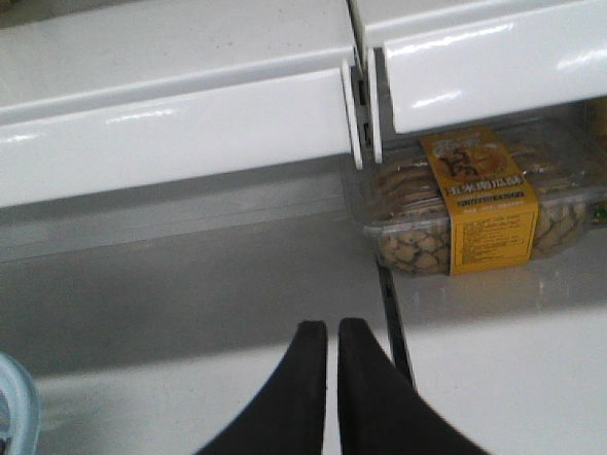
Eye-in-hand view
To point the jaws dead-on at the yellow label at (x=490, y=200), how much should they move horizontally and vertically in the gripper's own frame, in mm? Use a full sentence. In the gripper's own frame, pointing the fingers straight at the yellow label at (x=490, y=200) calls for a shift of 139 millimeters right and 61 millimeters down.
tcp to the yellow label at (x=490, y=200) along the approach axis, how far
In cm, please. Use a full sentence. The approach depth from the fingertips to the yellow label at (x=490, y=200) is about 31.1 centimeters.
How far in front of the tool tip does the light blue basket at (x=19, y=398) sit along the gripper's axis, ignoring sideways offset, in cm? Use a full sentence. To be level with the light blue basket at (x=19, y=398), the gripper must still advance 13.9 centimeters.
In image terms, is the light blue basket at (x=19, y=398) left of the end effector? yes
